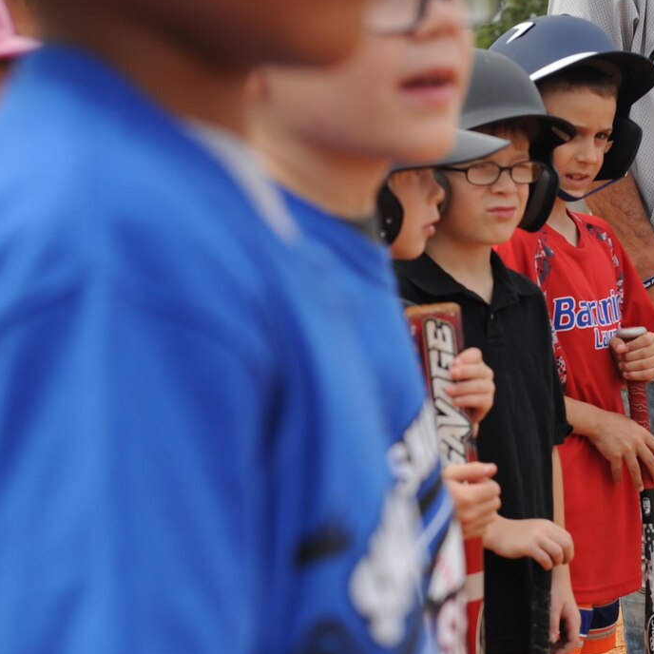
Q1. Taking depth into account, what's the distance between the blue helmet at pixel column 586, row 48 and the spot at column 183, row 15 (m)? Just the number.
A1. 1.81

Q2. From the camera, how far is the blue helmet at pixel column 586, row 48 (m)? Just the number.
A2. 3.51

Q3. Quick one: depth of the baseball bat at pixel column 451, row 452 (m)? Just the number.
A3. 2.91

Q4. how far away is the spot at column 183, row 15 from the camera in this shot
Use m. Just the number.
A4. 1.73

